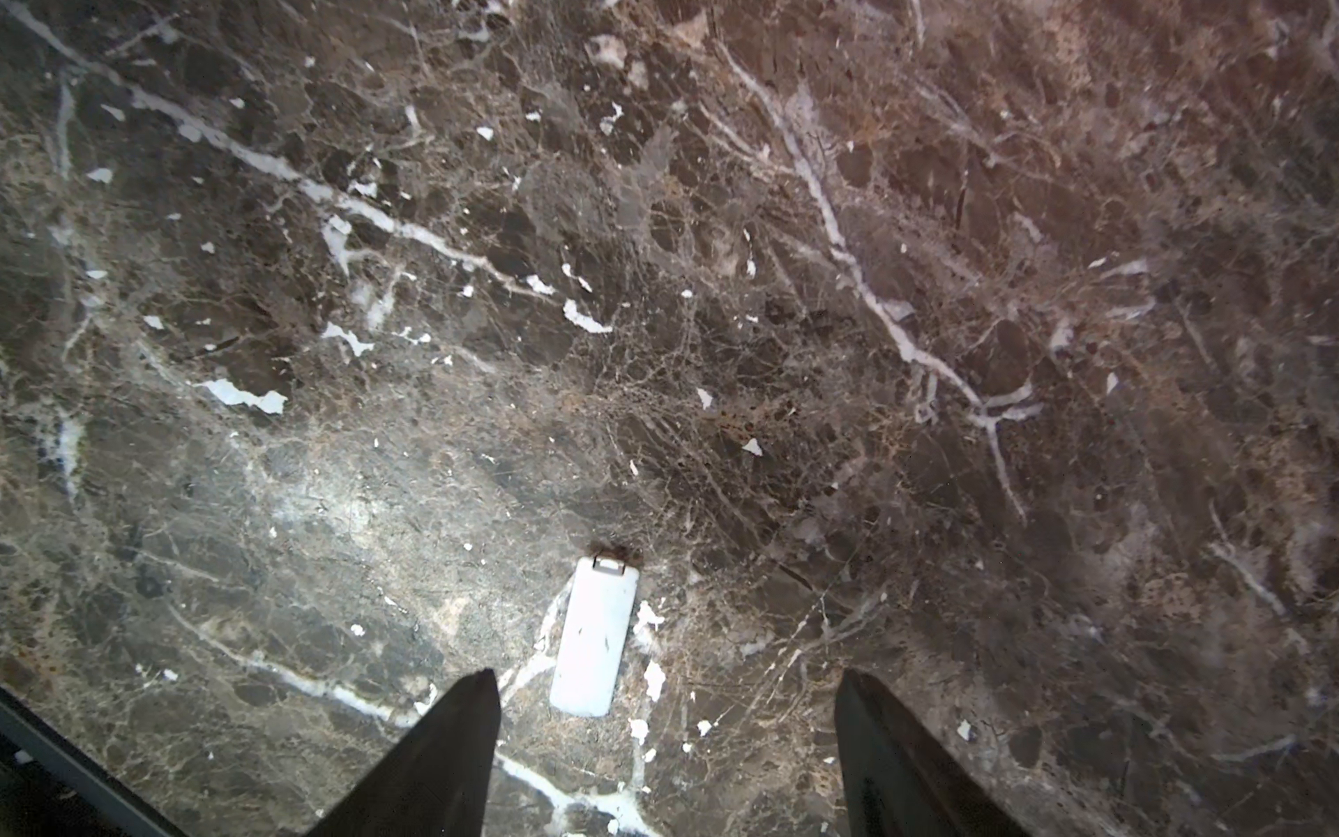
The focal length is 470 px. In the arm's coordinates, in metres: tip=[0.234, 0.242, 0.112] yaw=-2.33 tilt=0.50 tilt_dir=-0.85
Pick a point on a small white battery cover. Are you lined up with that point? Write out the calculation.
Small white battery cover: at (595, 637)
Where the gripper would land: (646, 571)
Gap right in the picture ≈ -0.020 m
Gap up in the picture ≈ -0.022 m
Picture right, in the arm's axes = (cos(yaw), sin(yaw)) = (cos(-2.33), sin(-2.33)) = (-0.688, -0.725)
Picture up, in the arm's axes = (-sin(yaw), cos(yaw)) = (0.725, -0.688)
Move = gap right · picture right + gap up · picture up = -0.020 · (-0.688, -0.725) + (-0.022) · (0.725, -0.688) = (-0.002, 0.030) m
New position = tip + move = (0.234, 0.242) + (-0.002, 0.030) = (0.232, 0.272) m
Length of the move = √((-0.002)² + 0.030²) = 0.030 m
Lined up (within 0.02 m)? 0.030 ≥ 0.02, so no
